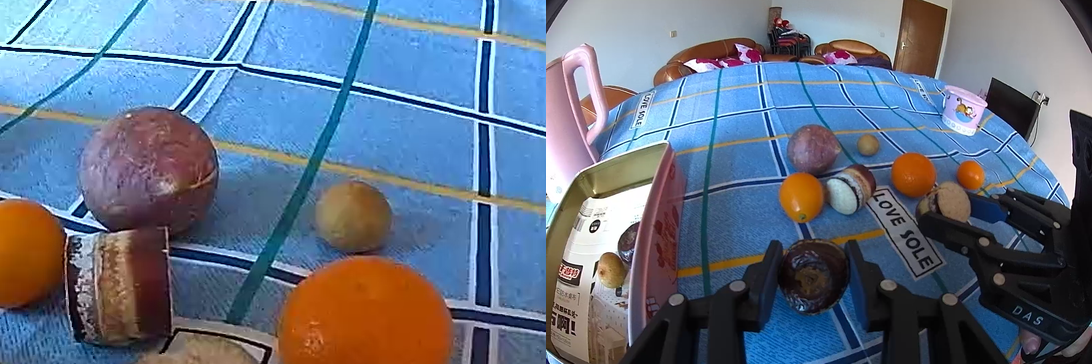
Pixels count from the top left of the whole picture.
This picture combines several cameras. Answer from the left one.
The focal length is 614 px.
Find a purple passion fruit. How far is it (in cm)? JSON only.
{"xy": [149, 168], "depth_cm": 20.2}
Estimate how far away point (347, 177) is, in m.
0.261
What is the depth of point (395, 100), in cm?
31.1
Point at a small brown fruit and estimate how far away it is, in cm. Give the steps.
Location: (351, 217)
Endpoints: (315, 217), (391, 217)
Size in the image = 391 - 315 = 76 px
True size ≈ 2.8 cm
Distance = focal length * true size / size in the image = 614 * 2.8 / 76 = 22.6 cm
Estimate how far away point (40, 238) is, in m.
0.191
